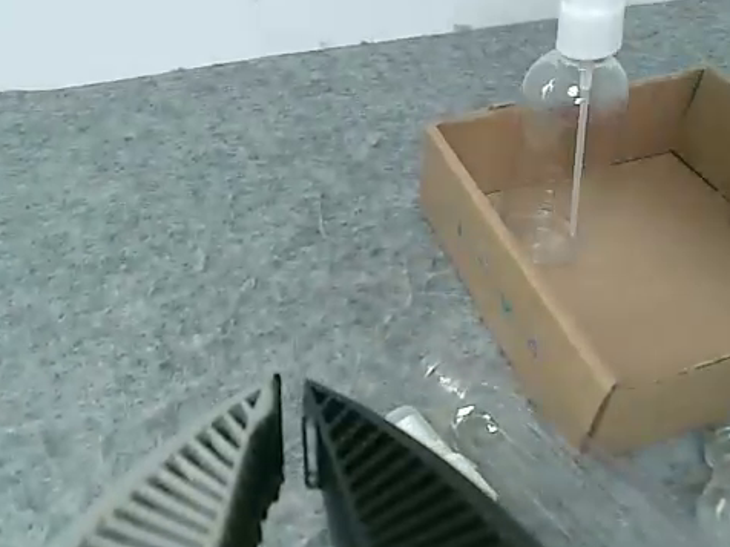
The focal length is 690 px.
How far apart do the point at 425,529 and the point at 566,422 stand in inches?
6.92

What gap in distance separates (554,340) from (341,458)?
152 millimetres

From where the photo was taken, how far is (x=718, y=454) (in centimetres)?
25.7

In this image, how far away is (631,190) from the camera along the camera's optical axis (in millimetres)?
362

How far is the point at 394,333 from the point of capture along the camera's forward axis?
0.984 feet

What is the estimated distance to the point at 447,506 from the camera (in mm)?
94

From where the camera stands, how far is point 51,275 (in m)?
0.330

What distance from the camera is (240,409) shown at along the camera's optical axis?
0.116 meters

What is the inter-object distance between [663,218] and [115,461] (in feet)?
0.905

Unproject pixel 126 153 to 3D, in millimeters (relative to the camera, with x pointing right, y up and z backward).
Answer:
(-137, 69, -397)

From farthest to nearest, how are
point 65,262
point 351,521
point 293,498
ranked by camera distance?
point 65,262
point 293,498
point 351,521

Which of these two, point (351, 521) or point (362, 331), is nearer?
point (351, 521)

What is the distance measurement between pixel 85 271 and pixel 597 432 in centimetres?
24.0

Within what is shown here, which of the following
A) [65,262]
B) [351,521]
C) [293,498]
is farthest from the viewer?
[65,262]

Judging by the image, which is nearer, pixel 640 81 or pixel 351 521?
pixel 351 521

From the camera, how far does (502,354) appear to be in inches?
11.42

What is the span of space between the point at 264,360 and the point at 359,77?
232 mm

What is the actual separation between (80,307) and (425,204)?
17.0 centimetres

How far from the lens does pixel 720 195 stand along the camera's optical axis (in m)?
0.358

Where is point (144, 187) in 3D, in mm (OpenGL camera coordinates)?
(-120, 47, -376)

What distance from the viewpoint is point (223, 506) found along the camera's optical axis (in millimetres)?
92

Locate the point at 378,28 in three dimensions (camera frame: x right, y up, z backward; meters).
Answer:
(0.009, 0.168, -0.476)

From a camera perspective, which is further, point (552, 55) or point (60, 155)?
point (60, 155)
